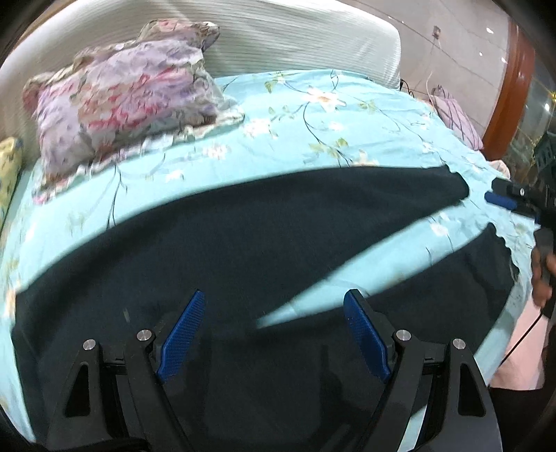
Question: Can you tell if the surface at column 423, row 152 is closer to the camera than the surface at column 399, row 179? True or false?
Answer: False

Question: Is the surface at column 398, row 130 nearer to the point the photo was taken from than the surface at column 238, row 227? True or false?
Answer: False

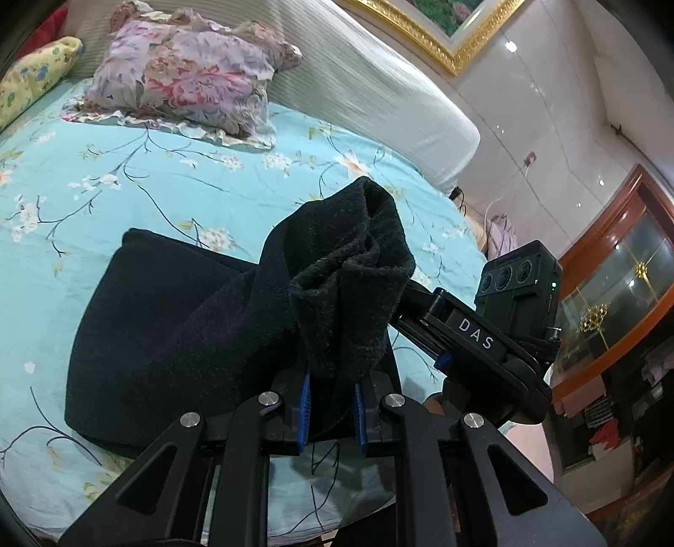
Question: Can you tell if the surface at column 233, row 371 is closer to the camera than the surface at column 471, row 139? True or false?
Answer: True

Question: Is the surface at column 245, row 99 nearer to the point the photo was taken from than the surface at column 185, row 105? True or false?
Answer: False

